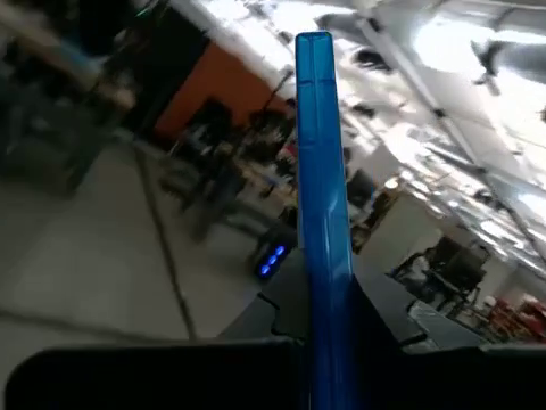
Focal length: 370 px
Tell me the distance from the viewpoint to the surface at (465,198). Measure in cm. about 454.9 cm
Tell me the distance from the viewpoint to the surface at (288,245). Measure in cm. about 368.7 cm
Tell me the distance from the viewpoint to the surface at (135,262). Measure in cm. about 261.3 cm
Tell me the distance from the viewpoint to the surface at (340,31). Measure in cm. about 372.9 cm
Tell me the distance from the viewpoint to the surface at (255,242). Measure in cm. about 428.1 cm
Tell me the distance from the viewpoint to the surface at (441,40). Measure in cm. about 263.3 cm
